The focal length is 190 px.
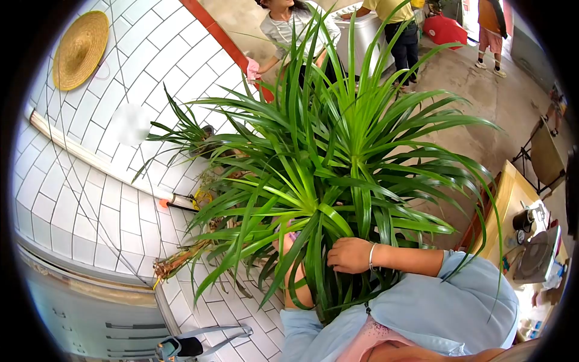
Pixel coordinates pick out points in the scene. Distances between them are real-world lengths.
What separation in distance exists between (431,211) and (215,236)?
1531mm

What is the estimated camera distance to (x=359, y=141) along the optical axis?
0.490 meters

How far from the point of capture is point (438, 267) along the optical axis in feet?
0.919

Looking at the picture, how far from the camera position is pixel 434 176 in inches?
13.85

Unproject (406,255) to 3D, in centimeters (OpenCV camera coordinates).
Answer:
(22.9, 13.2, 32.5)

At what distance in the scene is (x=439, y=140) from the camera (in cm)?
142.4

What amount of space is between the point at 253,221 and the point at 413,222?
0.394m

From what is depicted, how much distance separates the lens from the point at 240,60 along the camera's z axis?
3.139ft

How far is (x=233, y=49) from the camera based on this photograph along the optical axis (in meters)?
0.866

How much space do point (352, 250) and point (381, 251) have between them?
0.069 meters

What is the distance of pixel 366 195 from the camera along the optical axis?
0.422 metres

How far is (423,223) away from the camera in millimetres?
405

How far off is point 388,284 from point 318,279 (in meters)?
0.185

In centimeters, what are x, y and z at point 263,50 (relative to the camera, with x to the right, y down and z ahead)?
(-29.8, -125.9, 128.1)

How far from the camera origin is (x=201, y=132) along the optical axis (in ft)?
2.990

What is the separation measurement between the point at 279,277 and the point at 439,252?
0.345 meters

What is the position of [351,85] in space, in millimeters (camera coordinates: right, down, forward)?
(138, -273, 404)
